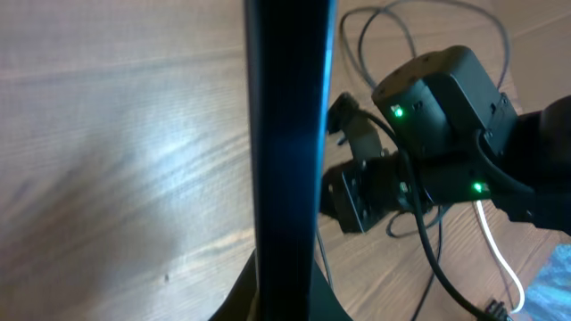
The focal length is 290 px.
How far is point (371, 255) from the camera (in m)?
0.44
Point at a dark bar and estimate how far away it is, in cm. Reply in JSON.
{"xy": [288, 25], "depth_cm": 4.0}
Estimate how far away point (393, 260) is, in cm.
46.7
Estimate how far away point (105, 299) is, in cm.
26.9
